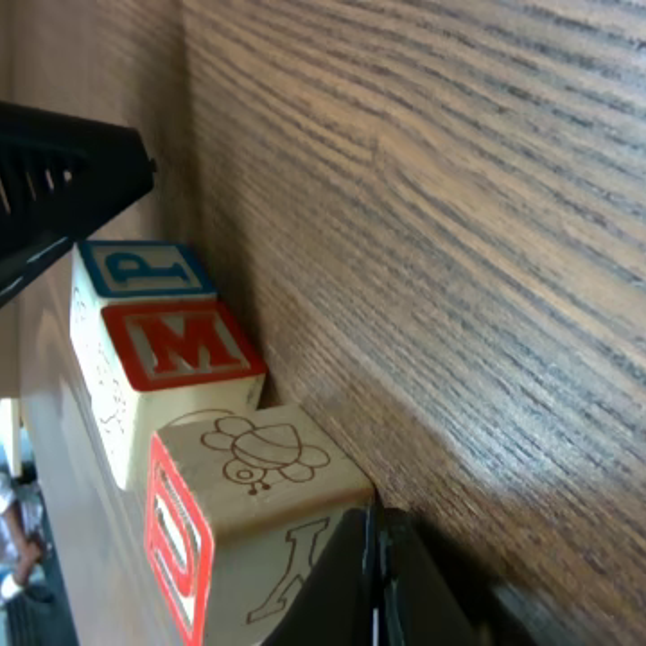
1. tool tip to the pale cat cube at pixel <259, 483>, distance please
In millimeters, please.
roughly 21 millimetres
